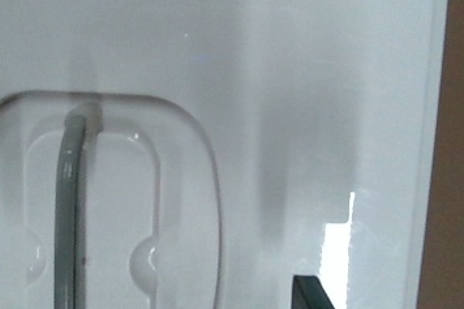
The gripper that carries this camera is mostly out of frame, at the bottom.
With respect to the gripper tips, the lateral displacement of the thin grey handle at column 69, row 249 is 2.7 centimeters to the left.
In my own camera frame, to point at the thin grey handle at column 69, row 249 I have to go up.
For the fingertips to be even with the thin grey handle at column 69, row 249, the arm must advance 1.4 centimeters.
